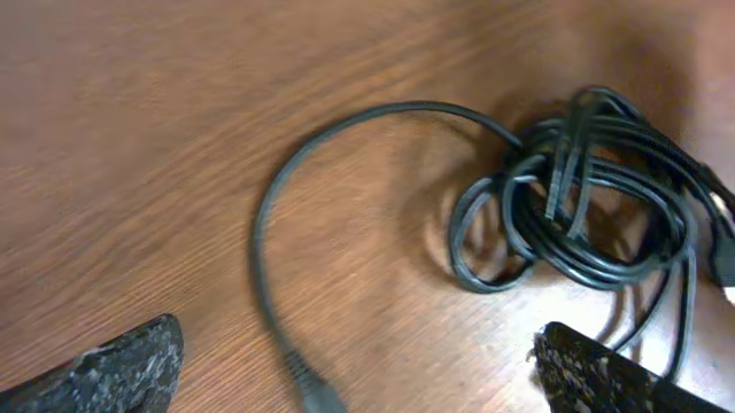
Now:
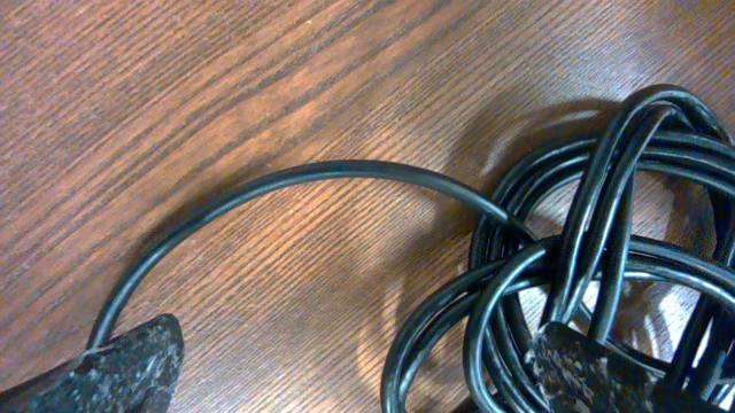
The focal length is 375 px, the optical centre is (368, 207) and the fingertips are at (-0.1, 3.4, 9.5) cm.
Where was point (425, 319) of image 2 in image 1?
[469, 195]
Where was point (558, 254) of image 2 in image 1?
[551, 158]
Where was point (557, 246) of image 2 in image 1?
[550, 156]
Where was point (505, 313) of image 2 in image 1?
[523, 200]
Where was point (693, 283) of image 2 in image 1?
[636, 188]
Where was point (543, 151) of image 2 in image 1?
[537, 121]
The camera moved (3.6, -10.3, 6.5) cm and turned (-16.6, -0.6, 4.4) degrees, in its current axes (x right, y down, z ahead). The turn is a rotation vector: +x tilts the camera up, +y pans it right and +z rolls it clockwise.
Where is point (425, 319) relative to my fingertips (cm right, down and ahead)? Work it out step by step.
In image 1: (469, 195)
Lens distortion: small
Corrected for the turn = (469, 195) rotated by (16.6, 0.6, -4.4) degrees = (473, 73)
Shift in y = 73 - 319 = -246 px
Pixels from centre = 73 - 207 = -134 px
Depth = (focal length · move down - pixels from centre · move ahead) / shift = (375 · (-10.3) - (-134) · 6.5) / (-246) = (-3862.5 - (-871)) / (-246) = -2991.5 / (-246) = 12.2 cm
Right of the camera = (x - centre x) · depth / focal length = (425 - 368) · 12.2 / 375 = 1.9 cm
Down from the camera = (y - centre y) · depth / focal length = (319 - 207) · 12.2 / 375 = 3.6 cm
Offset = (right, down, depth) - fingertips = (1.9, 3.6, 12.2) - (-0.1, 3.4, 9.5) = (2.0, 0.2, 2.7) cm
Between the fingers? no
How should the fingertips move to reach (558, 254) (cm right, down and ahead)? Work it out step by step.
In image 1: (551, 158)
Lens distortion: small
Corrected for the turn = (551, 158) rotated by (16.6, 0.6, -4.4) degrees = (564, 23)
Shift in y = 23 - 254 = -231 px
Pixels from centre = 23 - 207 = -184 px
Depth = (focal length · move down - pixels from centre · move ahead) / shift = (375 · (-10.3) - (-184) · 6.5) / (-231) = (-3862.5 - (-1196)) / (-231) = -2666.5 / (-231) = 11.5 cm
Right of the camera = (x - centre x) · depth / focal length = (558 - 368) · 11.5 / 375 = 5.8 cm
Down from the camera = (y - centre y) · depth / focal length = (254 - 207) · 11.5 / 375 = 1.4 cm
Offset = (right, down, depth) - fingertips = (5.8, 1.4, 11.5) - (-0.1, 3.4, 9.5) = (5.9, -2.0, 2.0) cm
Between the fingers? no
